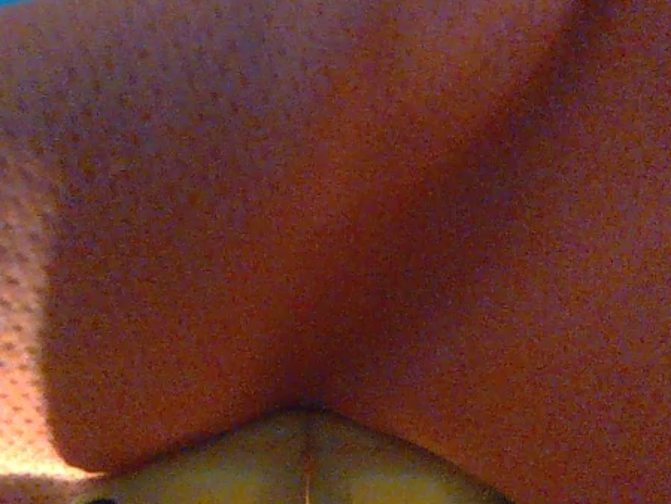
Query: Could you work out how far sideways the hand needs to shift to line up with the orange cloth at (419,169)? Answer in centimeters.
Result: right by 1.5
Query: in my own camera frame should I move up or down so I'm pointing straight at the orange cloth
Result: up
